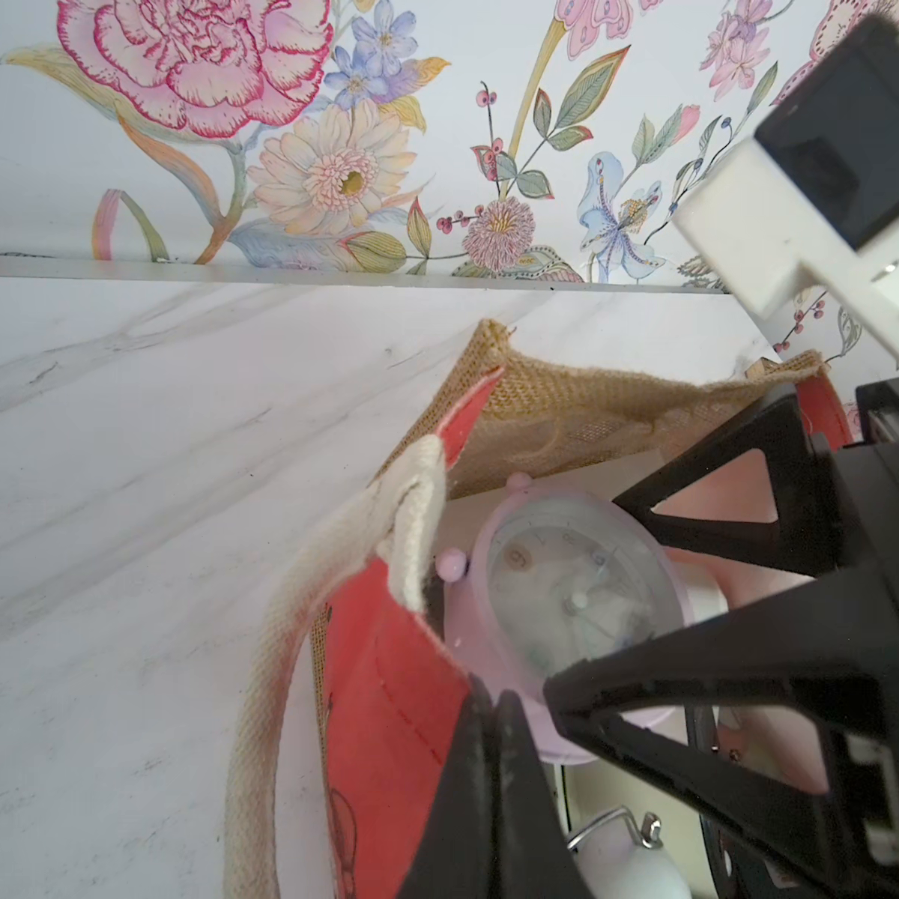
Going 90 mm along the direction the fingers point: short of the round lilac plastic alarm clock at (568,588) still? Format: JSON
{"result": false}
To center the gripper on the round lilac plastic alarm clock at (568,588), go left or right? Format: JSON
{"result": "right"}
